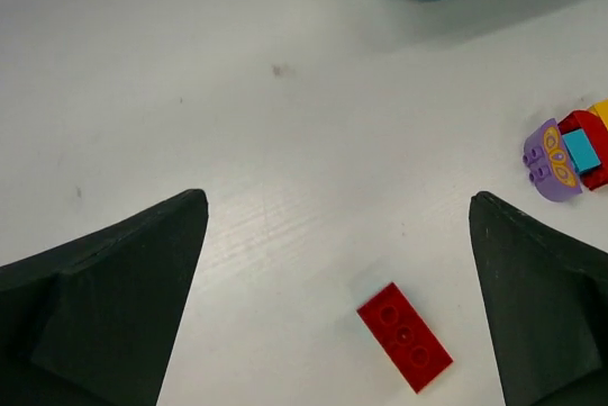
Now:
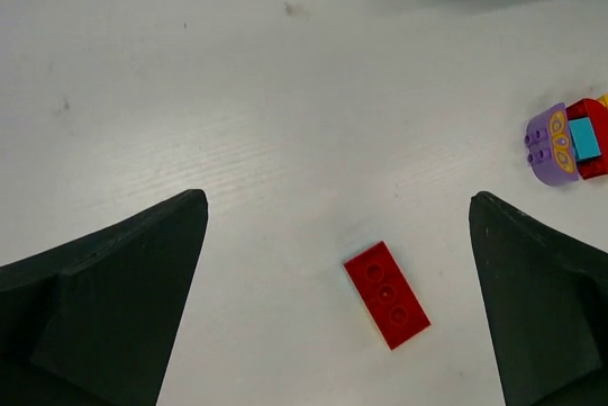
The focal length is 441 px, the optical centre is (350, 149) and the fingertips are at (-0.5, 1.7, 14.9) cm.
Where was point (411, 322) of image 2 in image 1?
[433, 361]
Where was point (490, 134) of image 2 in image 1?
[488, 159]
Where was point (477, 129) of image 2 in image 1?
[473, 157]
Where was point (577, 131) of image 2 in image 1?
[572, 143]
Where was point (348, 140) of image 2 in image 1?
[348, 186]
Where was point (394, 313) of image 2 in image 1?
[414, 354]
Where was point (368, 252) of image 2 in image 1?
[379, 295]
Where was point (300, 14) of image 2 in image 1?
[288, 73]
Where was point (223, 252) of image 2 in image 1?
[239, 313]
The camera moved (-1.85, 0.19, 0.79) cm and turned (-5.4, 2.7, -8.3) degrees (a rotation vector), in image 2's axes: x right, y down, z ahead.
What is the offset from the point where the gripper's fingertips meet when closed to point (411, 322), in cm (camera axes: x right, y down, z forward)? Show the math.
In image 1: (433, 361)
Lens distortion: small
Corrected for the turn = (433, 361) rotated by (5.4, -2.7, 8.3) degrees = (382, 319)
Parallax in x = 382 - 411 = -29 px
Pixels from centre = 382 - 350 = 32 px
Depth = (focal length * move right - pixels from centre * move ahead) / parallax = (441 * (-1.85) - 32 * 0.79) / (-29) = (-815.85 - 25.28) / (-29) = -841.13 / (-29) = 29.0 cm
Right of the camera = (x - centre x) * depth / focal length = (411 - 350) * 29.0 / 441 = 4.0 cm
Down from the camera = (y - centre y) * depth / focal length = (322 - 149) * 29.0 / 441 = 11.4 cm
From the fingertips = (right, down, depth) - fingertips = (4.0, 11.4, 29.0) - (-0.5, 1.7, 14.9) = (4.5, 9.7, 14.1) cm
Would closing now pinch that exact spot? no
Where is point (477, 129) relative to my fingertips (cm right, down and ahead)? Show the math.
In image 1: (473, 157)
Lens distortion: small
Corrected for the turn = (473, 157) rotated by (5.4, -2.7, 8.3) degrees = (452, 132)
Parallax in x = 452 - 477 = -25 px
Pixels from centre = 452 - 350 = 102 px
Depth = (focal length * move right - pixels from centre * move ahead) / parallax = (441 * (-1.85) - 102 * 0.79) / (-25) = (-815.85 - 80.58) / (-25) = -896.43 / (-25) = 35.9 cm
Right of the camera = (x - centre x) * depth / focal length = (477 - 350) * 35.9 / 441 = 10.3 cm
Down from the camera = (y - centre y) * depth / focal length = (129 - 149) * 35.9 / 441 = -1.6 cm
From the fingertips = (right, down, depth) - fingertips = (10.3, -1.6, 35.9) - (-0.5, 1.7, 14.9) = (10.8, -3.3, 21.0) cm
Would closing now pinch that exact spot? no
